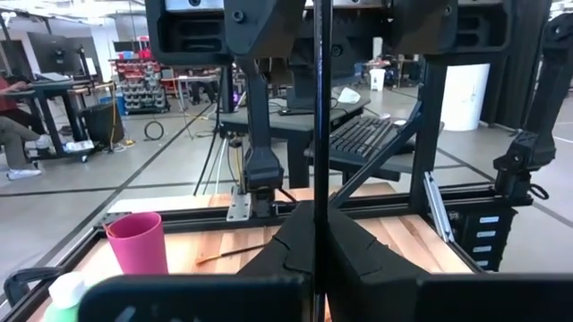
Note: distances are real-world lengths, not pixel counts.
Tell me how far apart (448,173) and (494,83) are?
6.418ft

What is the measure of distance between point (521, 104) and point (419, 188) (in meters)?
4.04

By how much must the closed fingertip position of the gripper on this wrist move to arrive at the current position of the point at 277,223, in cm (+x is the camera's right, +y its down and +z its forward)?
(-3.5, 11.4, 54.2)

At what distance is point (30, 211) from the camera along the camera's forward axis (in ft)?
7.99

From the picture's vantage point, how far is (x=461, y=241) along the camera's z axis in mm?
696

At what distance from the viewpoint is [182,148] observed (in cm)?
384.1

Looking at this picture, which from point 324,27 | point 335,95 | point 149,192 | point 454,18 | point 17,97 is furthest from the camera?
point 17,97

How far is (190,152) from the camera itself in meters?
3.64

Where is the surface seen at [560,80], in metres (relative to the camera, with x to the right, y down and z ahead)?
(0.534, -0.165, 0.566)

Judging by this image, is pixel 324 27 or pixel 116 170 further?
pixel 116 170

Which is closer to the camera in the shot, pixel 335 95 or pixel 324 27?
pixel 324 27

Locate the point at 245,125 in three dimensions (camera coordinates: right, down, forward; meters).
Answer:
(-0.156, -0.137, 1.045)

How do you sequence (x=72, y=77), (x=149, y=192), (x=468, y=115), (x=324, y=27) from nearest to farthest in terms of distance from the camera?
(x=324, y=27)
(x=149, y=192)
(x=72, y=77)
(x=468, y=115)

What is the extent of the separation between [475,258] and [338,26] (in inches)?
30.28

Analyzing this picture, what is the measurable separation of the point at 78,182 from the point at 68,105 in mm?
1142

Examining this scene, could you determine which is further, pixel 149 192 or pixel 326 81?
pixel 149 192

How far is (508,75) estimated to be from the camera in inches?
143.86

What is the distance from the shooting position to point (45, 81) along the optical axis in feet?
10.50

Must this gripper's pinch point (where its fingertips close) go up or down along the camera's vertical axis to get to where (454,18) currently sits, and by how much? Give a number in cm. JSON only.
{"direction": "up", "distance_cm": 8.8}

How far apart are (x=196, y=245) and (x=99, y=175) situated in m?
3.09

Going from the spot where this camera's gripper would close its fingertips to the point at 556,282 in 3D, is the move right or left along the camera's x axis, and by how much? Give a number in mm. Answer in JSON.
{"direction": "right", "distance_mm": 22}

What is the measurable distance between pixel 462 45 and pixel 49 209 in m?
3.18

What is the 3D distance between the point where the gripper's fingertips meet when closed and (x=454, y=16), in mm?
113

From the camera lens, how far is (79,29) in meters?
4.22

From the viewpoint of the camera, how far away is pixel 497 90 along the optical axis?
380.0 centimetres

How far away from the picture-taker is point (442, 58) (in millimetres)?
151

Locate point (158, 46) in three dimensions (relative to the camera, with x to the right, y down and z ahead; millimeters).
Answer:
(-65, -59, 144)
